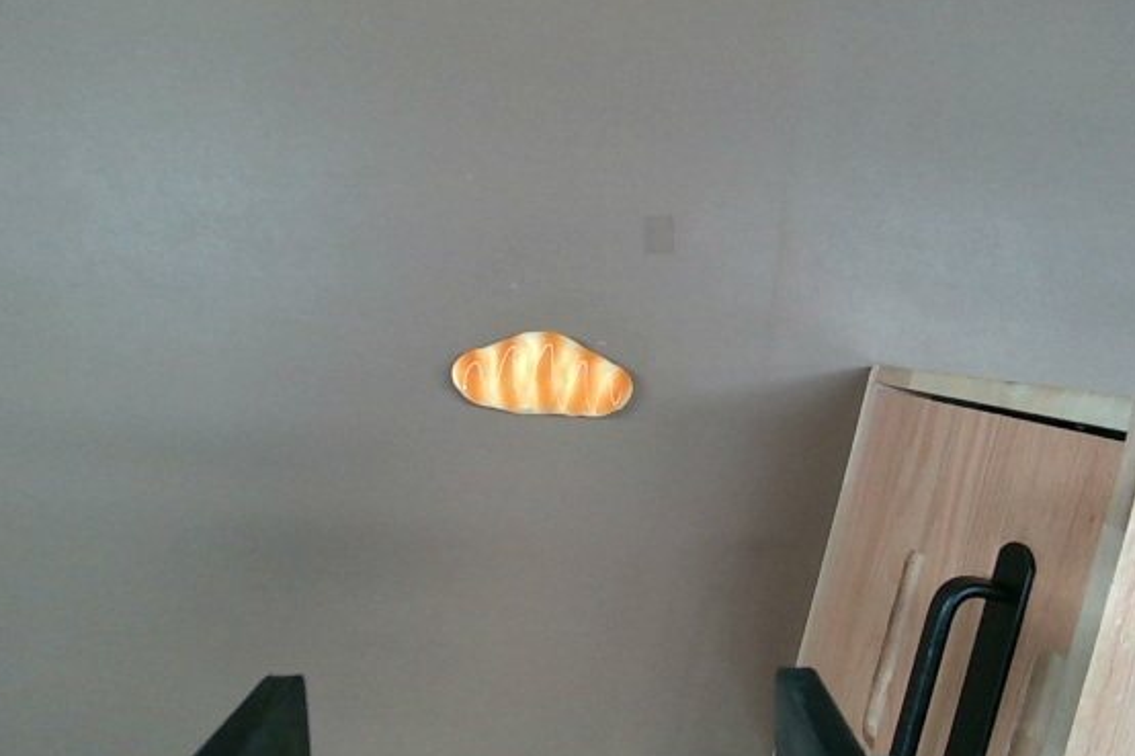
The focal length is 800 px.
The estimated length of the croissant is 0.13 meters.
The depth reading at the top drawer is 0.39 meters.
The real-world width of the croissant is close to 0.06 meters.
